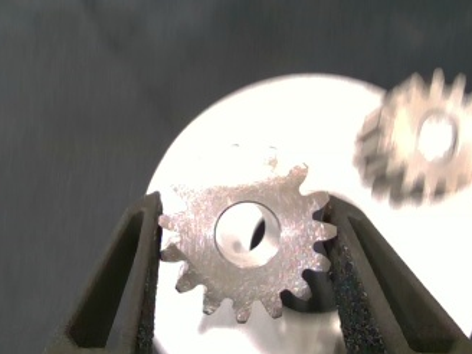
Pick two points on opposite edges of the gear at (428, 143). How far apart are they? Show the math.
True size ~ 4.0 cm
Edge pixels: (403, 84), (449, 191)
Apparent size = sqrt((449 - 403)**2 + (191 - 84)**2) = 116 px
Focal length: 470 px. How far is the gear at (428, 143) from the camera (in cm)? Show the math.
Depth = focal length * true size / apparent size = 470 * 4.0 / 116 = 16.2 cm
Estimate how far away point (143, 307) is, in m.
0.088
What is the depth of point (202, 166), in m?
0.109
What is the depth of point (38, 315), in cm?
18.3
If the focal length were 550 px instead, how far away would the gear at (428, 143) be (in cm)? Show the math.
Depth = focal length * true size / apparent size = 550 * 4.0 / 116 = 19.0 cm
